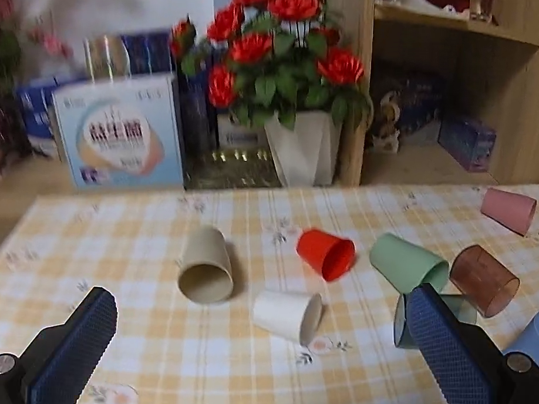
1. I'm curious, is the beige cup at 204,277 wider than 28 millimeters?
(A) Yes
(B) No
(A)
2. which way must the blue-and-white box at 120,129 travel sideways to end up centred in the photo?
(A) right
(B) left
(A)
3. Judging by the image, which way, down or up, should the beige cup go to reach the blue-and-white box at 120,129?
(A) up
(B) down
(A)
4. Moving the blue-and-white box at 120,129 toward the beige cup: is that a move to the left or to the right in this view?
(A) right
(B) left
(A)
